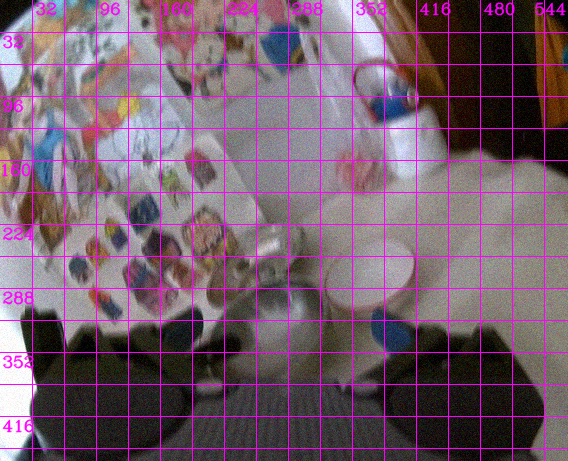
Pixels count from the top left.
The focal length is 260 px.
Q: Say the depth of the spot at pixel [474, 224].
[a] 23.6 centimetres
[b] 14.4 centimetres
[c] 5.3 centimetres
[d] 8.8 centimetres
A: [a]
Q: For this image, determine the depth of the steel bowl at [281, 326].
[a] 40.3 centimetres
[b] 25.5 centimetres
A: [b]
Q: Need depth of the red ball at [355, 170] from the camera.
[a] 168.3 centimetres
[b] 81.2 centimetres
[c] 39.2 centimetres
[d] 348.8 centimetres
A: [c]
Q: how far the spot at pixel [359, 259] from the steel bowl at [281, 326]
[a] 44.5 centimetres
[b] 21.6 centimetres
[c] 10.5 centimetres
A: [c]
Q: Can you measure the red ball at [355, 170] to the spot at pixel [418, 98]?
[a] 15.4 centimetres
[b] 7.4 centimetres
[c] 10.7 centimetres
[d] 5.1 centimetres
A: [a]
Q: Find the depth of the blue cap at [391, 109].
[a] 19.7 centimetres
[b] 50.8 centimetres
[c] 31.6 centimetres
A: [c]
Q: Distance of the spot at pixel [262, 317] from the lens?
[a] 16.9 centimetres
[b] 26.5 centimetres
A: [b]
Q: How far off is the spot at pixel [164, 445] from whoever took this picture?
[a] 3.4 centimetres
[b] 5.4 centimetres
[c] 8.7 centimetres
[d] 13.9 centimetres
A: [a]
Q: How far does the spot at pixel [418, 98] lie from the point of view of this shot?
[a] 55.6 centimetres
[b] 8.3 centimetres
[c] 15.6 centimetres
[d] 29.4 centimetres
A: [d]
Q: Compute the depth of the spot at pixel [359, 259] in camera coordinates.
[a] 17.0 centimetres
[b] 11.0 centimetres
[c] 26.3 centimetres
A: [c]
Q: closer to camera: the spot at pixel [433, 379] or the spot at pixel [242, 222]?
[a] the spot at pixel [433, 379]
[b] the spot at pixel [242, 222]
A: [a]
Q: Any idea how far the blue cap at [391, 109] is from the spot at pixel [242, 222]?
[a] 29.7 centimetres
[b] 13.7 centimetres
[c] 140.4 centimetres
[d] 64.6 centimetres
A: [a]
